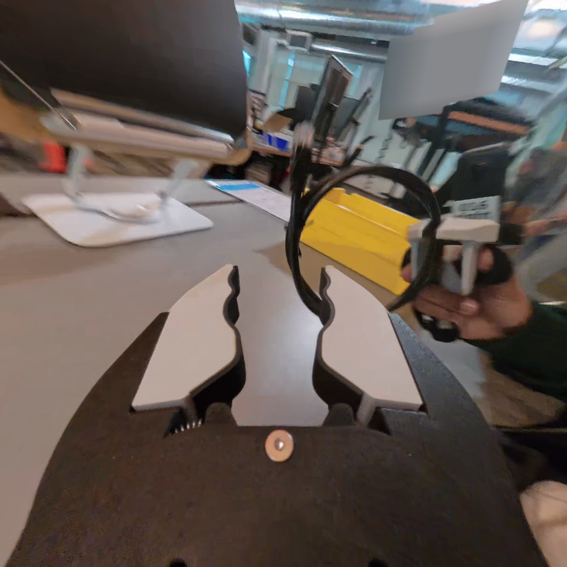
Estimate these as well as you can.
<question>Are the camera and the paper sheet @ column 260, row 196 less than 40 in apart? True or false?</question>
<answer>true</answer>
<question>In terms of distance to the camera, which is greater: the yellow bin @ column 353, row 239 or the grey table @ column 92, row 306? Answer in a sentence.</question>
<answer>The yellow bin is further.</answer>
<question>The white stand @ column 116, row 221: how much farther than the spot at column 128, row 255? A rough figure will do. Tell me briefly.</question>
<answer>Roughly 2 in farther from the camera.</answer>
